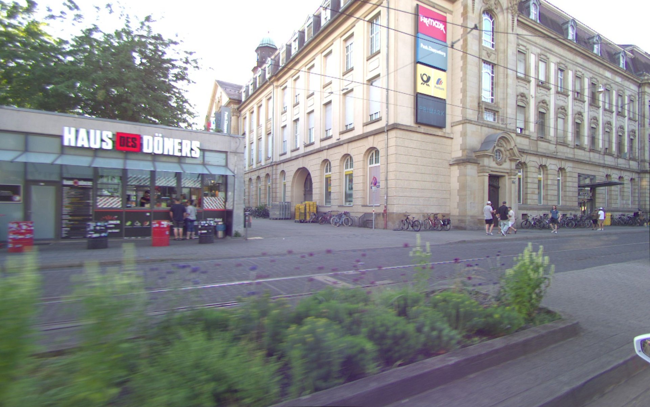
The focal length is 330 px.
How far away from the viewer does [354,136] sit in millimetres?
26225

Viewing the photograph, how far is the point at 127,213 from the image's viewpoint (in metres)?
13.8

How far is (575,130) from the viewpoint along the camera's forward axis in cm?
3455

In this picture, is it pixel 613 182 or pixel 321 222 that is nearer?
pixel 321 222

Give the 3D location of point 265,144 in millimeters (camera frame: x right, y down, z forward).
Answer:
(-8212, -7779, 43980)

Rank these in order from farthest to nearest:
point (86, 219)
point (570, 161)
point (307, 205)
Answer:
point (570, 161), point (307, 205), point (86, 219)

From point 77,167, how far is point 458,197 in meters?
22.6

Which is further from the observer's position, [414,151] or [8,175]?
[414,151]

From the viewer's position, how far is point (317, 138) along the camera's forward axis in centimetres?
3174

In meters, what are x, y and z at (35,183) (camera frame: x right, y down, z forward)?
(-10.84, -0.78, 12.36)

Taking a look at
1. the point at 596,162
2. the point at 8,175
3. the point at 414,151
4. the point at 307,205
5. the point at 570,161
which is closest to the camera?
the point at 8,175

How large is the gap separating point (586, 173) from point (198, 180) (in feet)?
128

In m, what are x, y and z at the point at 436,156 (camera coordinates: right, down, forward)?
(8.09, -3.50, 24.70)

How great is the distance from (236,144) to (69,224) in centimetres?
731

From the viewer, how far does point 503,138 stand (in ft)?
84.2

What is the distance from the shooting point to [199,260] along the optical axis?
8486 mm

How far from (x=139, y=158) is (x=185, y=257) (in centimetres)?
717

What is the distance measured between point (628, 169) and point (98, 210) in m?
53.5

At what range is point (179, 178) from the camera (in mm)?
14800

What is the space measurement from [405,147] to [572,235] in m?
10.8

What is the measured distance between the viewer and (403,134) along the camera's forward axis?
23.0 metres

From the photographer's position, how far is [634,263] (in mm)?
8418

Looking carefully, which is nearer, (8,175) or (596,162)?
(8,175)
